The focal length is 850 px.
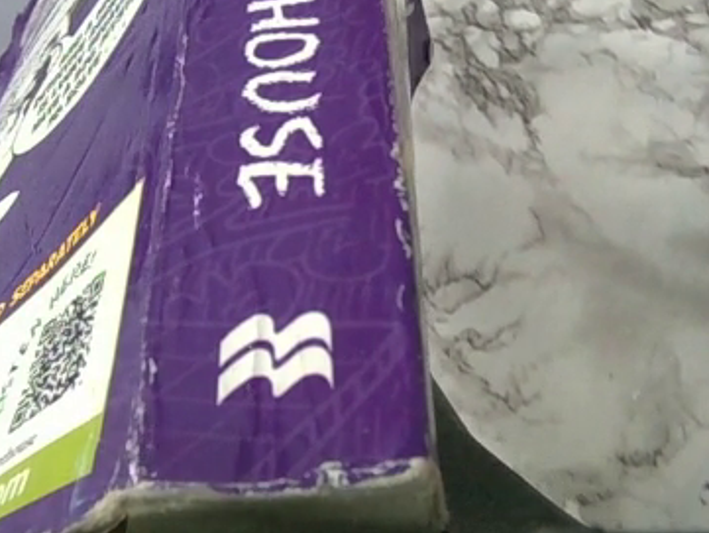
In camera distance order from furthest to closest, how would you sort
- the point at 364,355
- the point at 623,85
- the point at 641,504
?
1. the point at 623,85
2. the point at 641,504
3. the point at 364,355

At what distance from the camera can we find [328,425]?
0.06 m

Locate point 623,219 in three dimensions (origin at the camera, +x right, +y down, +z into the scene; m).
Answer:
(0.098, -0.017, 0.307)

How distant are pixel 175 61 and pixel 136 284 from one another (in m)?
0.03

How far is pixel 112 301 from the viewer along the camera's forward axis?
70mm

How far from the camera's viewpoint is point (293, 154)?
0.229 ft

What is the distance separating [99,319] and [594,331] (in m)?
0.25

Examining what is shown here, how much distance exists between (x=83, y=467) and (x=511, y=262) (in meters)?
0.29

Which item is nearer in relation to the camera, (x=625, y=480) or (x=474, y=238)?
(x=625, y=480)

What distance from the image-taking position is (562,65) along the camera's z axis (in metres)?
0.36

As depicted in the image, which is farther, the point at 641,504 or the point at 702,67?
the point at 702,67

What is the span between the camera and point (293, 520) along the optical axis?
5.3 centimetres

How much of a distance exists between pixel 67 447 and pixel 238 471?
1.8cm

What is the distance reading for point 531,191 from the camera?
0.35 metres

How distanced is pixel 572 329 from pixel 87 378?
0.26 metres

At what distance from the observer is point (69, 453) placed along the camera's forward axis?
63 mm

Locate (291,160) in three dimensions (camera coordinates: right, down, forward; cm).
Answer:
(-0.5, -0.9, 6.9)

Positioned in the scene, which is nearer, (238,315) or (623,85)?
(238,315)

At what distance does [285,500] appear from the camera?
0.05 metres

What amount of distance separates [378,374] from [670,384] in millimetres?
234

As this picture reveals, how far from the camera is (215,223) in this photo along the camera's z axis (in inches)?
2.64

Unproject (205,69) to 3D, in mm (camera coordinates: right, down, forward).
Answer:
(-13, -18, 78)

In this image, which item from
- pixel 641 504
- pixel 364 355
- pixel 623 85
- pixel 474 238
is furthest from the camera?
pixel 474 238
